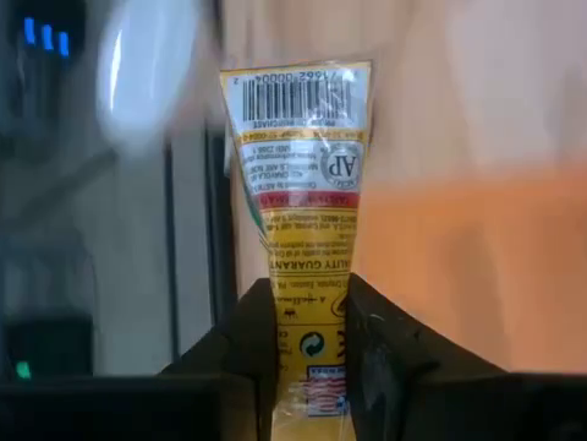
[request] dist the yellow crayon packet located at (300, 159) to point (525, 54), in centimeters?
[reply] Around 22.3 cm.
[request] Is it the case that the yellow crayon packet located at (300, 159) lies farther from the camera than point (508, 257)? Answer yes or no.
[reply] No.
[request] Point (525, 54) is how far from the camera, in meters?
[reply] Around 0.238 m.
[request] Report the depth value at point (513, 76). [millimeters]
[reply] Around 241 mm.
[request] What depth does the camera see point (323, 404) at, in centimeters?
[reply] Around 8.5 cm.
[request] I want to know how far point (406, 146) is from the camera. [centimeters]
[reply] Around 28.1 cm.
